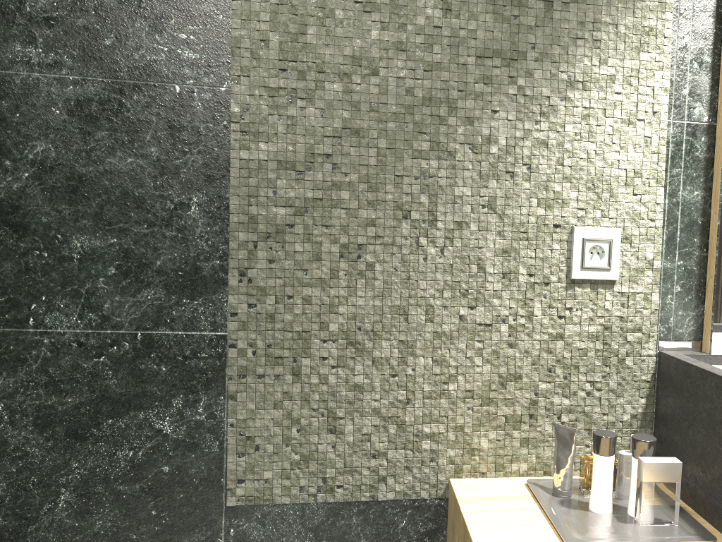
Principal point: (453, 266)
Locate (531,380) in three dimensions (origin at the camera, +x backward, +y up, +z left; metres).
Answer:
(-1.52, -0.28, -0.19)

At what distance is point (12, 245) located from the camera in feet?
4.35

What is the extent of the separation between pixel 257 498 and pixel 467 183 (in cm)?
89

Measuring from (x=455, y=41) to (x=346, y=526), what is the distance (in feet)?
3.86

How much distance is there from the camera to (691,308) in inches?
62.1

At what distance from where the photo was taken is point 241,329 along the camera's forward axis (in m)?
1.41

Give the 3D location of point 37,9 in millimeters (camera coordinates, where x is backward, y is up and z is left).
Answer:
(-1305, 544, 881)

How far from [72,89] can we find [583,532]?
1422 mm

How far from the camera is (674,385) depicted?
1485 mm

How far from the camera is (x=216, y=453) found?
4.65 feet

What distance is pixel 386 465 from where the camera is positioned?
148 centimetres

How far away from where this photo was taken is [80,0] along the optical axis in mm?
1317

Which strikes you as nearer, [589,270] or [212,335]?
[212,335]

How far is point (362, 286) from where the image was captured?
144 centimetres

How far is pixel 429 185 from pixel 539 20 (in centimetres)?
47

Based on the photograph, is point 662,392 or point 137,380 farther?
point 662,392

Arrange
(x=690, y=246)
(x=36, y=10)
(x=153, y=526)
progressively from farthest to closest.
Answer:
(x=690, y=246) → (x=153, y=526) → (x=36, y=10)

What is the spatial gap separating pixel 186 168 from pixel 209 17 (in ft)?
1.10

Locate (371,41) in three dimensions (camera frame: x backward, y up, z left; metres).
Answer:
(-1.41, 0.51, 0.19)

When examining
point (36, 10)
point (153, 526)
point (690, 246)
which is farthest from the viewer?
point (690, 246)

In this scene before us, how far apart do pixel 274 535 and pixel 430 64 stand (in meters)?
1.16

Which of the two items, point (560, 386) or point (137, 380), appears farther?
point (560, 386)

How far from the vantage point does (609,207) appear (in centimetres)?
152
